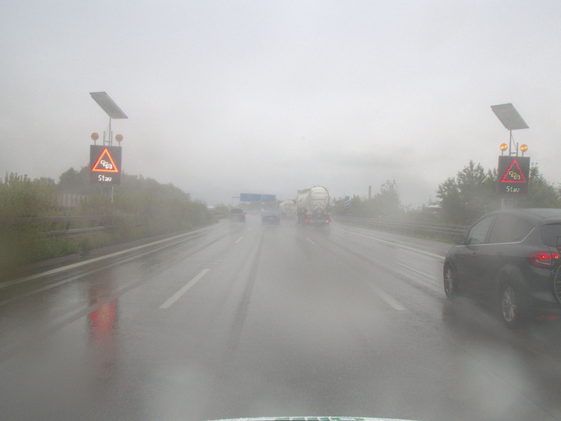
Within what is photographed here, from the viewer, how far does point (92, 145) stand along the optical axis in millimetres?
26401

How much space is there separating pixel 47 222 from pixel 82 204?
570cm

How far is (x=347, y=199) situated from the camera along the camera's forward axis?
261 ft

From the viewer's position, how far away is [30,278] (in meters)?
12.5

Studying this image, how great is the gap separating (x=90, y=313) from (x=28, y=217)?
11157mm

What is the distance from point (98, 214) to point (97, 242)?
152 centimetres

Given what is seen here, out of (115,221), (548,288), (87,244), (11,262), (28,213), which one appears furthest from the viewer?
(115,221)

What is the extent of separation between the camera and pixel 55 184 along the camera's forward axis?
23.4 meters

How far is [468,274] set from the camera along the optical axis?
30.8ft

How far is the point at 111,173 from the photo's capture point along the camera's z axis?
2668 cm

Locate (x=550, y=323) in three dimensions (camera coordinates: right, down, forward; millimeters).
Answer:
(3133, 1255, 6526)

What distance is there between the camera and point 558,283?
20.9 feet

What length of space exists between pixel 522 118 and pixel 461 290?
2005 centimetres

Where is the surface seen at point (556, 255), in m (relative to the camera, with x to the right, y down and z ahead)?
(2.92, 0.46, 5.95)

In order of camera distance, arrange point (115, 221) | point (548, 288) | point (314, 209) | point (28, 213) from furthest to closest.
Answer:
point (314, 209)
point (115, 221)
point (28, 213)
point (548, 288)

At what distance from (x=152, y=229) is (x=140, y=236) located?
2.72 meters

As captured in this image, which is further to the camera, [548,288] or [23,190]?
[23,190]

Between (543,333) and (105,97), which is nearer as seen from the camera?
(543,333)

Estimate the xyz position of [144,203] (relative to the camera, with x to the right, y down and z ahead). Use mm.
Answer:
(-7596, -369, 31874)

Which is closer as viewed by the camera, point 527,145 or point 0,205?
point 0,205

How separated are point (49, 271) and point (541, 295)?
11271 millimetres

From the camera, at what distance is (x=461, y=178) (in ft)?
151

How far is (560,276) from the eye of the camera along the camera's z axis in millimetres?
5949
